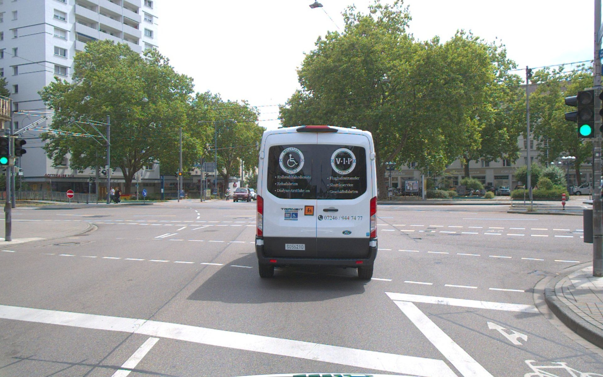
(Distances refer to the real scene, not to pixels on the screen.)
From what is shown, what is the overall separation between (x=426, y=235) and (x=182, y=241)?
7326mm

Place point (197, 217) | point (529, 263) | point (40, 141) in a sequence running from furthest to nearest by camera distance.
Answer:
1. point (40, 141)
2. point (197, 217)
3. point (529, 263)

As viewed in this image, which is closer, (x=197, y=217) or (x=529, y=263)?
(x=529, y=263)

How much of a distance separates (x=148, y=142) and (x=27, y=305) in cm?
6617

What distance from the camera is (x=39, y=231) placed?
1903 centimetres

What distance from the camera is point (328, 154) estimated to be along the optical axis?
7761 mm

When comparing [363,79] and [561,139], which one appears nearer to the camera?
[363,79]

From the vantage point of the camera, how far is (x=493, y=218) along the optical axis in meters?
21.0

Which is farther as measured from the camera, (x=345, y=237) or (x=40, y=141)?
(x=40, y=141)

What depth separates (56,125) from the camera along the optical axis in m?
73.1

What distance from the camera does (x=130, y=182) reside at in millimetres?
77033

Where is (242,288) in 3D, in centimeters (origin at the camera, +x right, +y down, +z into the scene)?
(-99, 153, 793)

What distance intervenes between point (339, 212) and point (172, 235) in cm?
1042

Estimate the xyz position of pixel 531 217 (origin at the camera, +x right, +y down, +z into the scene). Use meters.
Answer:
(9.27, 1.26, 20.87)

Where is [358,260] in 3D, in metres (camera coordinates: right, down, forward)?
(0.78, 1.07, 7.64)

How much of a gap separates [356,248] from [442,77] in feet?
141

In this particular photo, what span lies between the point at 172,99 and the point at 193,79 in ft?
17.9

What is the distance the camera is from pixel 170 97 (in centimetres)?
7310

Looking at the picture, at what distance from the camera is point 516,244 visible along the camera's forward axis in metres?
13.4

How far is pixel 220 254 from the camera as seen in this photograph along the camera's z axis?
11596 millimetres

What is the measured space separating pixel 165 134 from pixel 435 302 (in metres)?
65.8

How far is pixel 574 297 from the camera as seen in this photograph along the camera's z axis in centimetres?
692

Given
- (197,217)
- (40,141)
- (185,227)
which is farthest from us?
(40,141)
